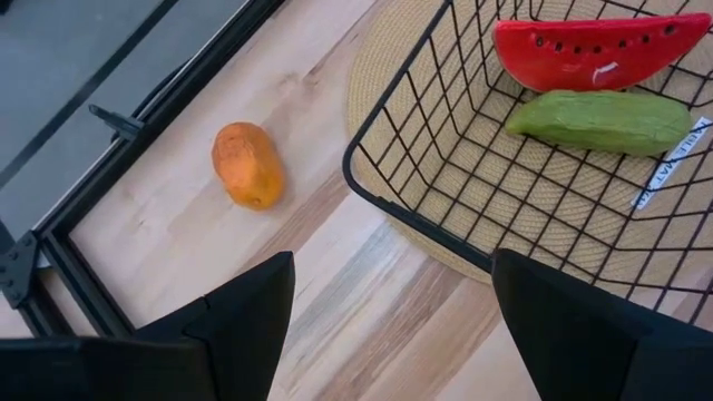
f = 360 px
If the end effector should aim straight at the watermelon slice, what in-plane move is needed? Answer in a sentence. To center the watermelon slice on the tool axis, the gripper moves 18 centimeters right and 7 centimeters up.
Relative to the gripper, how far over to the left or right is the bumpy green vegetable? Answer in a sentence. The left/right displacement of the bumpy green vegetable relative to the tool tip is 18 centimeters right.
